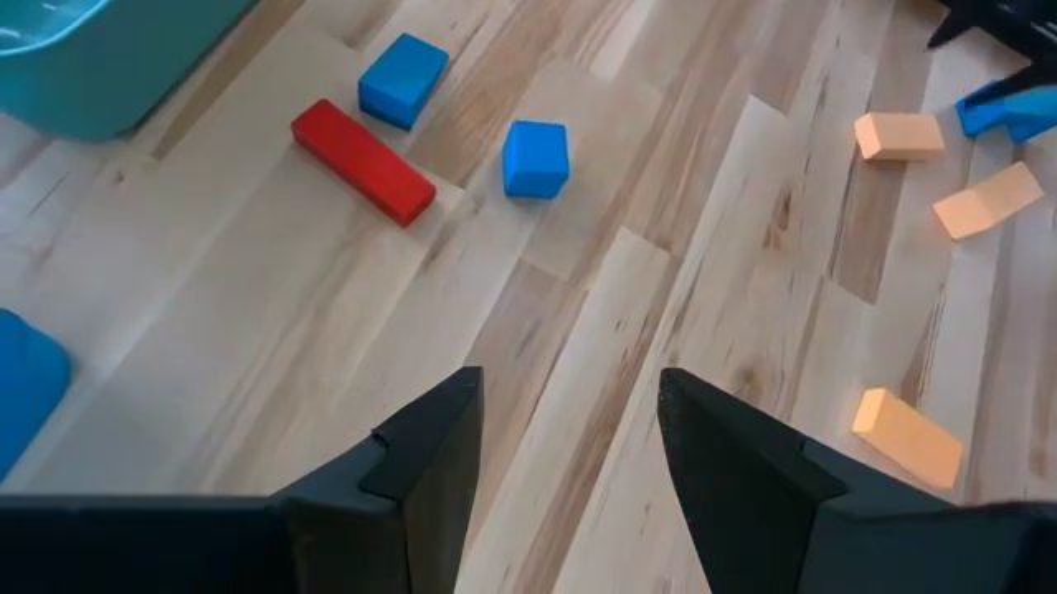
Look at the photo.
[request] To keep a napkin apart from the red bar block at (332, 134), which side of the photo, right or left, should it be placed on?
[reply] right
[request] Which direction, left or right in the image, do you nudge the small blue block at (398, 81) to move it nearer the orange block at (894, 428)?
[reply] right
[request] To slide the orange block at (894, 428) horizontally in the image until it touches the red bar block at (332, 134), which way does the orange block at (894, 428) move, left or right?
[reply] left
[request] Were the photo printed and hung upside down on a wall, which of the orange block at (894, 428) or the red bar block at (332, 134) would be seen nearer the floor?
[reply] the red bar block
